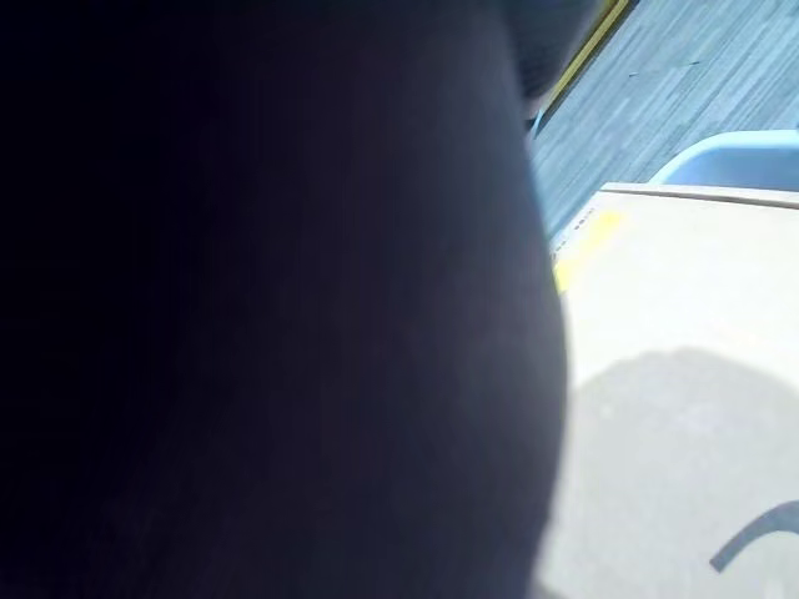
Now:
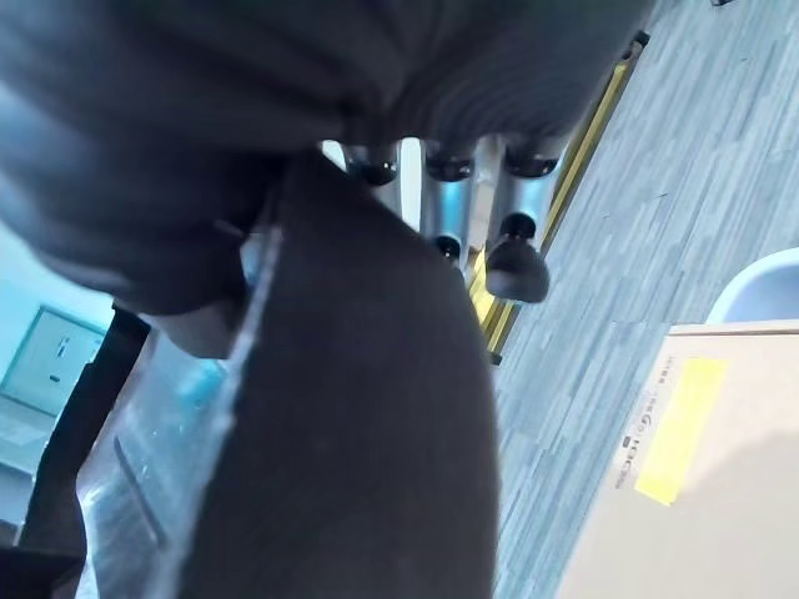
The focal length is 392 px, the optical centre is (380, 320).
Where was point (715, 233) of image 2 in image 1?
[726, 117]
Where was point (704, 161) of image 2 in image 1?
[750, 31]
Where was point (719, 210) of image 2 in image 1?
[741, 91]
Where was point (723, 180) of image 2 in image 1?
[758, 58]
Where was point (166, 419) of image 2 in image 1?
hidden
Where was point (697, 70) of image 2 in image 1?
out of view
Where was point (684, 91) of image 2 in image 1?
out of view
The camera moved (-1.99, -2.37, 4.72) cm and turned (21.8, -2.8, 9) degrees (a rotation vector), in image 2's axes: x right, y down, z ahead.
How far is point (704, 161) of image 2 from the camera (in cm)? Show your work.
In image 1: (750, 31)
Lens distortion: too large to triangulate
Estimated depth ≈ 113.5 cm
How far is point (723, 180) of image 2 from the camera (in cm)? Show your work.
In image 1: (758, 58)
Lens distortion: too large to triangulate
Estimated depth ≈ 104.3 cm
